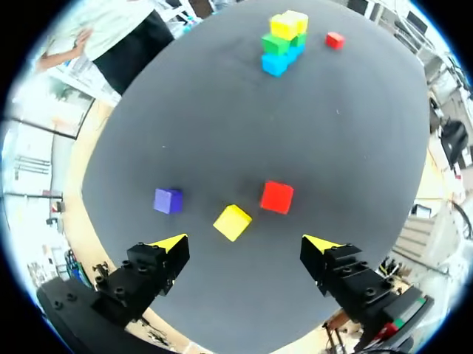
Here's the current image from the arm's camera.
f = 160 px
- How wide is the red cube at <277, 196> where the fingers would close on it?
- 3.3 cm.
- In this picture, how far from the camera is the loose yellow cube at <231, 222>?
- 17.0 cm.
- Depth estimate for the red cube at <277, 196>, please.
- 16.4 cm.
